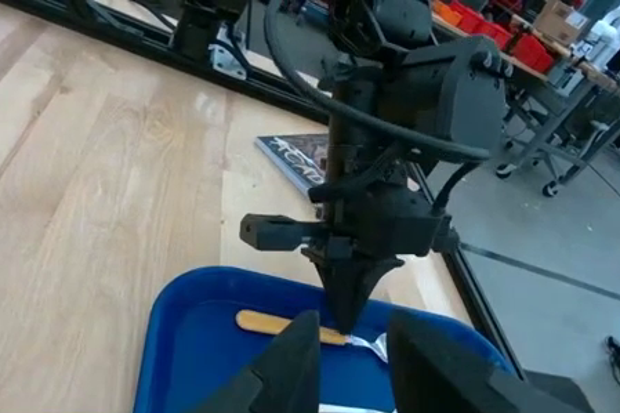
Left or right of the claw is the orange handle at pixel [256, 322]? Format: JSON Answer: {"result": "left"}
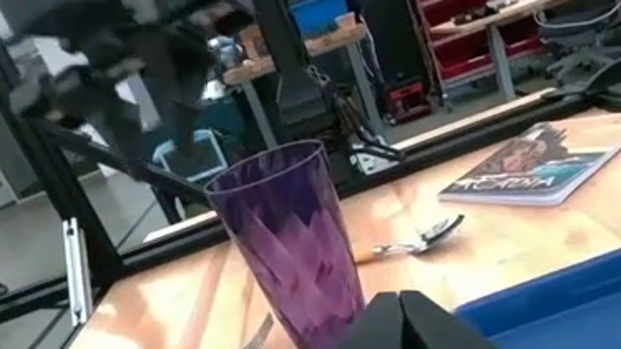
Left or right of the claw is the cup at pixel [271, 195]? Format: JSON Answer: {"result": "left"}
